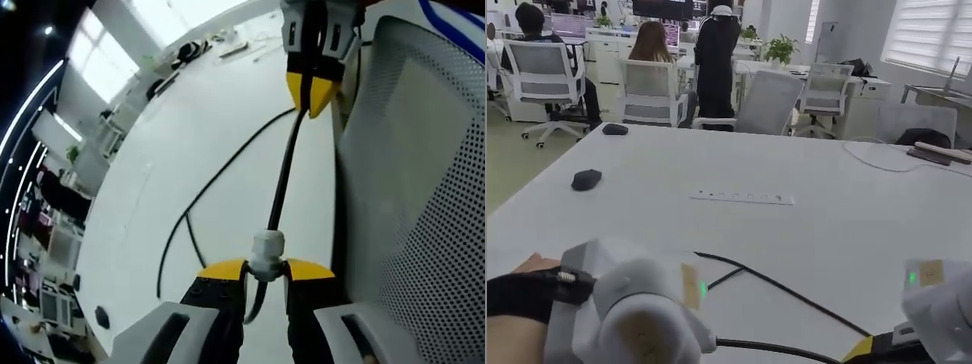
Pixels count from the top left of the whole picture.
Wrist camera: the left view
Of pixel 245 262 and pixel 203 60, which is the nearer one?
pixel 245 262

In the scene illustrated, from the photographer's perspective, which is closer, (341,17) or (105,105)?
(341,17)

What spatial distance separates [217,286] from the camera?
78 mm

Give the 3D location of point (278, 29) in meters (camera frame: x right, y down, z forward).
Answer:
(0.164, -0.808, 0.778)

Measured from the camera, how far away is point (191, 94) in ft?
2.509

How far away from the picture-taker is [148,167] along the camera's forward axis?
2.049ft

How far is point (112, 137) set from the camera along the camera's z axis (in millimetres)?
2564

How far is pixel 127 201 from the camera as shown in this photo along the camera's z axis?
0.601 meters

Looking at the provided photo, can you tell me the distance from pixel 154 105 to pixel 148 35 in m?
1.973

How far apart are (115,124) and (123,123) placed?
15.5cm

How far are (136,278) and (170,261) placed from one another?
0.148 metres

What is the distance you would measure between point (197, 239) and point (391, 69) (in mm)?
394

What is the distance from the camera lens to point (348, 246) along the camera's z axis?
22.3 centimetres

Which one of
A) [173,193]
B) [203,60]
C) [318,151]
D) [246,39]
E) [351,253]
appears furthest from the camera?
[203,60]

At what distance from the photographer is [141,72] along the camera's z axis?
8.051 ft

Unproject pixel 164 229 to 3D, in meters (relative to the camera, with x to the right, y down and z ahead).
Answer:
(-0.185, 0.112, 0.423)

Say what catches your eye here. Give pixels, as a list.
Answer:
- cable gland (267, 251)

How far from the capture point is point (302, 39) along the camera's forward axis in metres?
0.139
